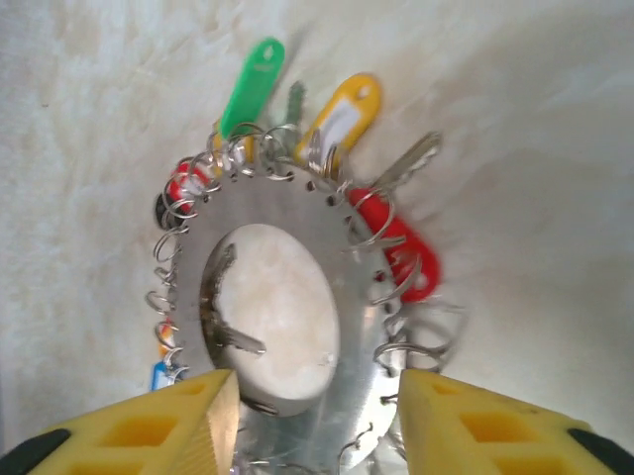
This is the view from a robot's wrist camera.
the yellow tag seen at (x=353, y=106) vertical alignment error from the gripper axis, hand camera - 5.4 centimeters up
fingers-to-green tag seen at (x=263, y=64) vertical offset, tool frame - 6.8 centimeters up
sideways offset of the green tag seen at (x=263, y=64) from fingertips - 2.4 centimeters to the left
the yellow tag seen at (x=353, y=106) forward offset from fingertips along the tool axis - 9.0 centimeters
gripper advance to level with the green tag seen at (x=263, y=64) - 11.6 centimeters
